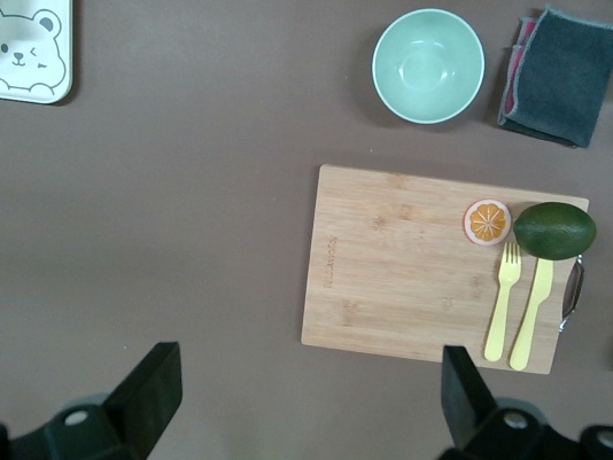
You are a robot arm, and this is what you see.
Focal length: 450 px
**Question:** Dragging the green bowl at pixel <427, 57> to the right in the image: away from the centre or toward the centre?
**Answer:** away from the centre

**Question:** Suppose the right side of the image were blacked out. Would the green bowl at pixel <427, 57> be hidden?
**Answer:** yes

